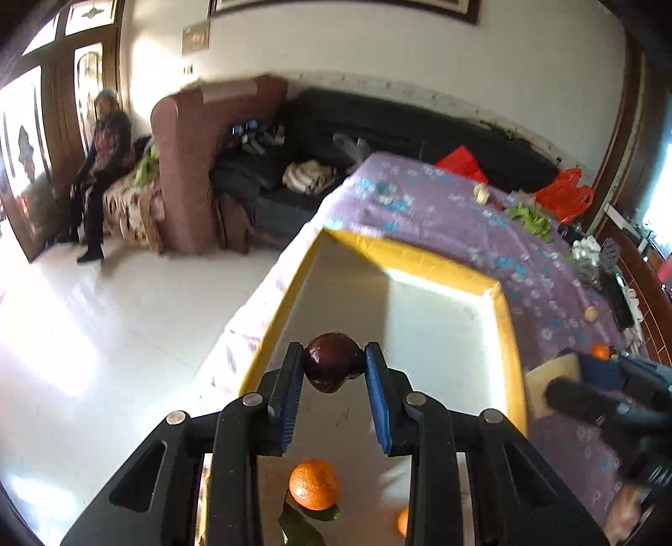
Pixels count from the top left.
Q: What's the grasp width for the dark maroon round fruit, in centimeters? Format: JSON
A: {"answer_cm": 2.6}
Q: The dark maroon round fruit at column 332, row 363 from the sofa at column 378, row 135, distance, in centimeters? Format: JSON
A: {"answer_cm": 147.6}
